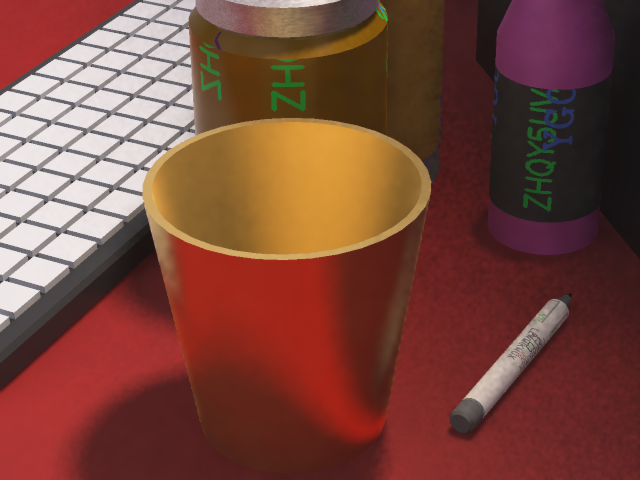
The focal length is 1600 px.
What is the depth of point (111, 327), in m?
0.600
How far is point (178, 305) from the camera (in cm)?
50.4
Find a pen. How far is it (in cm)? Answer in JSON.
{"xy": [509, 365], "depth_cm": 56.1}
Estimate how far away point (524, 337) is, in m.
0.575
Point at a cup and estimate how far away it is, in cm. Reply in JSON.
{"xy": [289, 318], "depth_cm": 48.2}
